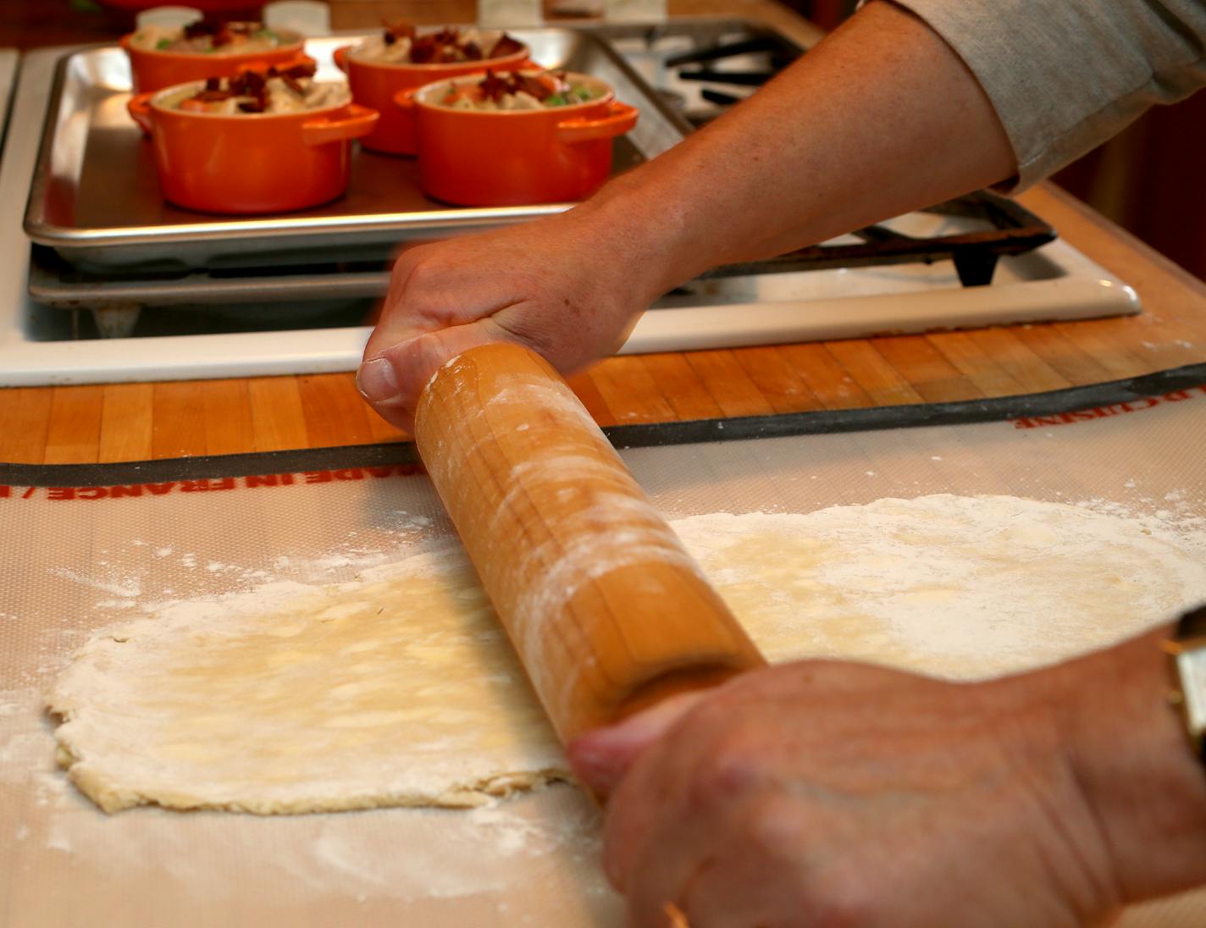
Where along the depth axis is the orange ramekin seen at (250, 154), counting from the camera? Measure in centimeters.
117.6 centimeters
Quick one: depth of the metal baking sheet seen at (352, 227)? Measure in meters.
1.154 meters
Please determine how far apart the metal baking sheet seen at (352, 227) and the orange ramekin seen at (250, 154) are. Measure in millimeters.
78 millimeters
